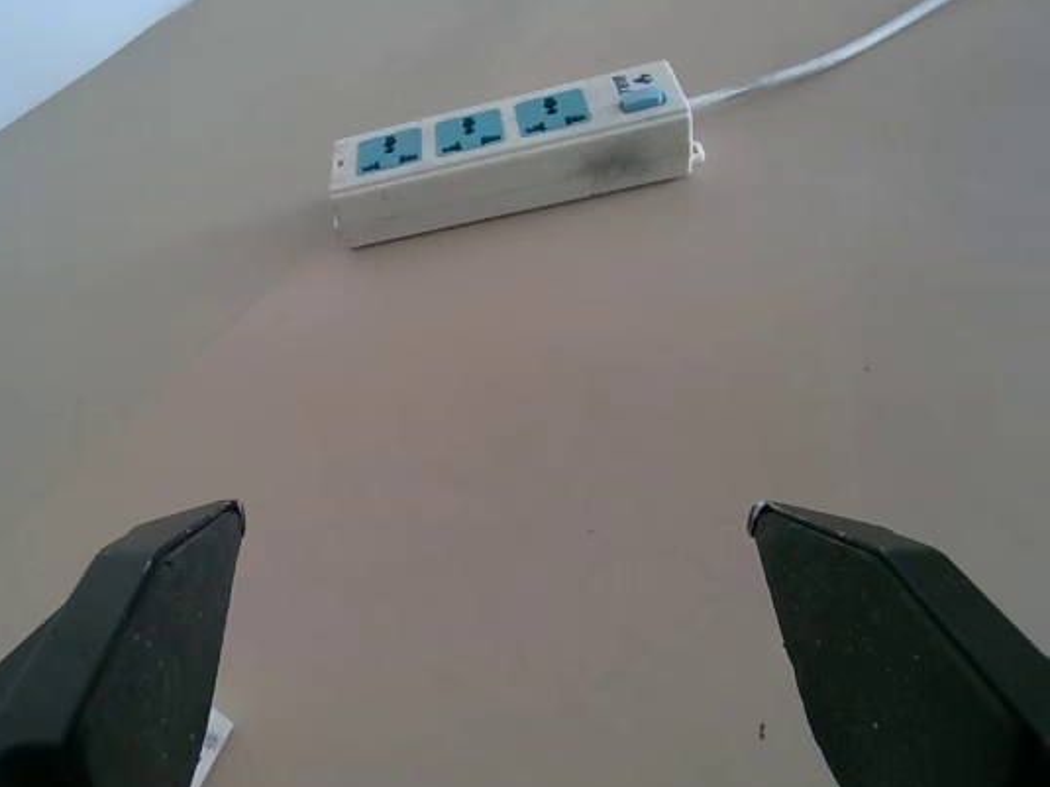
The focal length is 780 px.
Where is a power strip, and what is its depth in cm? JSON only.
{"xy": [611, 132], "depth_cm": 36.2}
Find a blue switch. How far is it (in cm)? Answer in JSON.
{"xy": [642, 99], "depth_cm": 36.1}
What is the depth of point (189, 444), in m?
0.34
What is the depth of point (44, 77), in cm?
62.7
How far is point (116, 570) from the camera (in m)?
0.07
